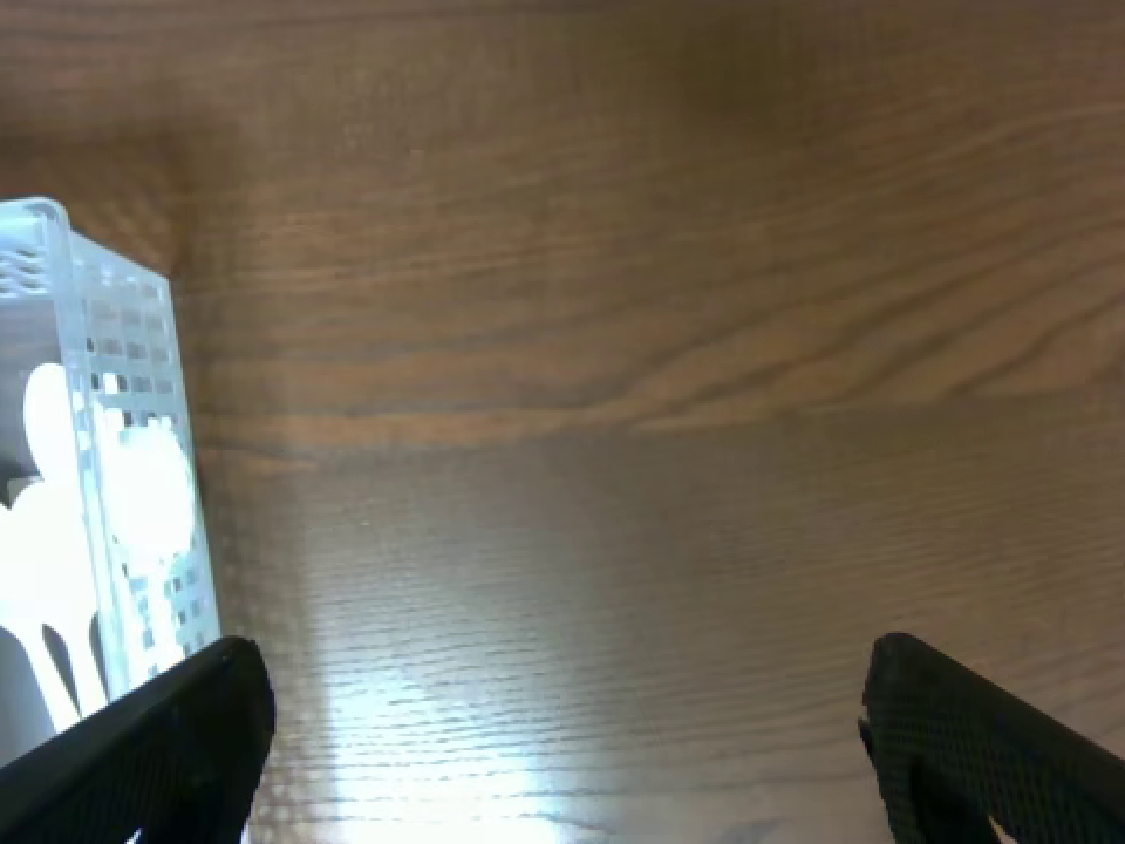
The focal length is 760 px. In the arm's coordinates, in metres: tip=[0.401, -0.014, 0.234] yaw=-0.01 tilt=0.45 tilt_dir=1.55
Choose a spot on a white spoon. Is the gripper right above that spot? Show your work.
White spoon: at (5, 596)
Spot straight below the gripper: (553, 509)
Gap right in the image ≈ -0.236 m
Gap up in the image ≈ -0.037 m
Image right, in the arm's axes = (cos(yaw), sin(yaw)) = (cos(-0.01), sin(-0.01)) = (1.000, -0.010)
Image up, in the arm's axes = (-sin(yaw), cos(yaw)) = (0.010, 1.000)
Move = gap right * image right + gap up * image up = -0.236 * (1.000, -0.010) + (-0.037) * (0.010, 1.000) = (-0.236, -0.035) m
Target = tip + move = (0.401, -0.014) + (-0.236, -0.035) = (0.165, -0.049) m
Length of the move = sqrt((-0.236)^2 + (-0.035)^2) = 0.239 m
Lined up (within 0.02 m)? 0.239 >= 0.02, so no
